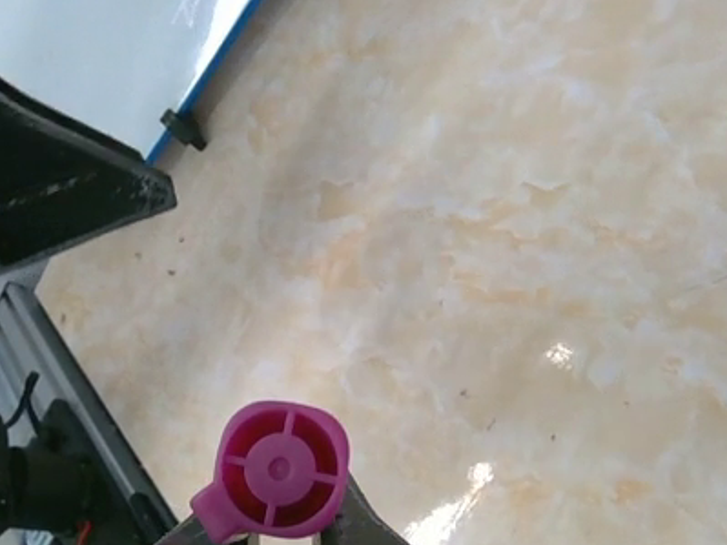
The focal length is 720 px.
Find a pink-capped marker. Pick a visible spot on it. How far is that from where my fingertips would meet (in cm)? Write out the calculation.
Where the fingertips would meet: pixel (291, 467), depth ~ 14.9 cm
Pink-capped marker: pixel (283, 456), depth ~ 9.2 cm
Forward = object depth - fingertip depth = 9.2 - 14.9 = -5.7 cm
Right of the fingertips ~ 0.0 cm
Down from the fingertips ~ -0.9 cm
Straight-line distance = sqrt(forward**2 + right**2 + down**2) = sqrt((-5.7)**2 + 0.0**2 + (-0.9)**2) = 5.8 cm
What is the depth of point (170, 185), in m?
0.299
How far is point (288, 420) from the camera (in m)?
0.092
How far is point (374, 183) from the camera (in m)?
0.451
